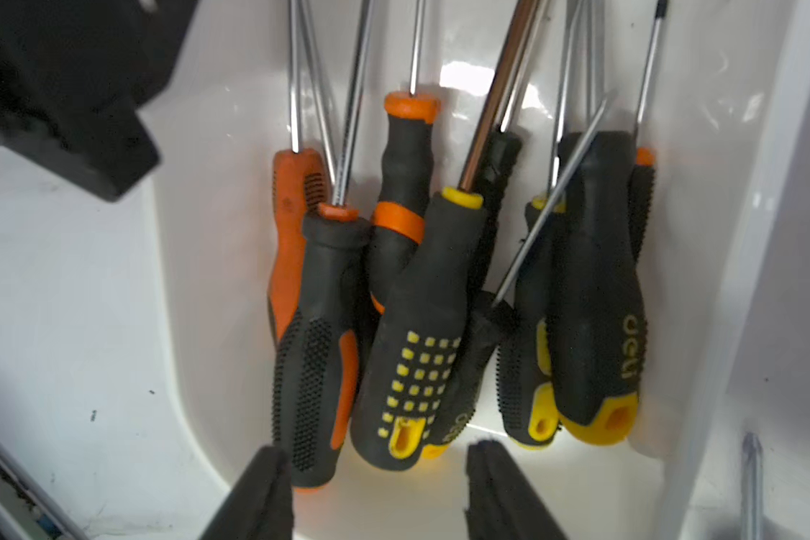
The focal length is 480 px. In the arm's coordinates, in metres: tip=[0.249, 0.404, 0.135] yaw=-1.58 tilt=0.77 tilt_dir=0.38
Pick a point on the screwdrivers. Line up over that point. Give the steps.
Screwdrivers: at (409, 333)
Spot straight below the gripper: (462, 406)
Offset right in the picture ~ -0.011 m
Offset up in the picture ~ 0.024 m
Picture right, in the arm's axes = (cos(yaw), sin(yaw)) = (cos(-1.58), sin(-1.58)) = (-0.009, -1.000)
Picture up, in the arm's axes = (-sin(yaw), cos(yaw)) = (1.000, -0.009)
Move = offset right * picture right + offset up * picture up = -0.011 * (-0.009, -1.000) + 0.024 * (1.000, -0.009) = (0.024, 0.011) m
New position = tip + move = (0.249, 0.404) + (0.024, 0.011) = (0.273, 0.415) m
Length of the move = sqrt(0.024**2 + 0.011**2) = 0.026 m
Lined up before the move (within 0.02 m)? 0.026 >= 0.02, so no
